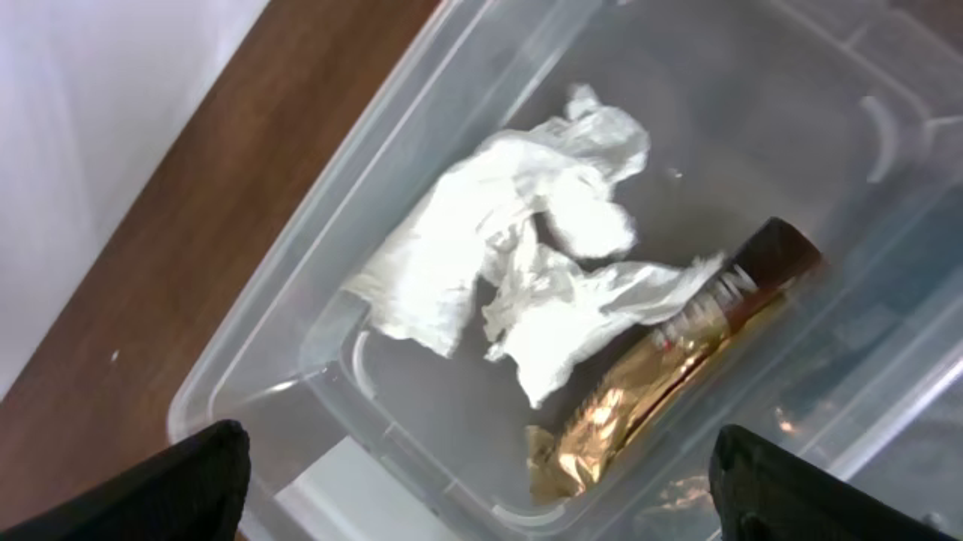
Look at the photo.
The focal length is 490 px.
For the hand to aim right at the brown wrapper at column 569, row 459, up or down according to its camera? Down
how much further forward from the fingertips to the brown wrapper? 4 inches
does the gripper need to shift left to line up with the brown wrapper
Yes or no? No
